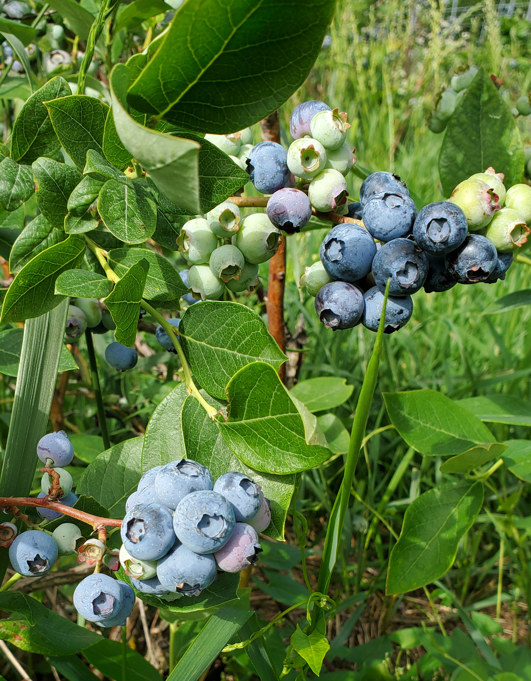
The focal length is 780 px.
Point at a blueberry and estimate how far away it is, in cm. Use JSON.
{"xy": [203, 521], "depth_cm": 18.2}
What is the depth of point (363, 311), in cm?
21.7
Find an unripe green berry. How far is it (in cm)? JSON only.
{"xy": [476, 202], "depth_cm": 21.8}
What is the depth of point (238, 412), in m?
0.21
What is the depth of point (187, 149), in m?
0.16
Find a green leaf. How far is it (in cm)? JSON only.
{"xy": [158, 150], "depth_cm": 16.1}
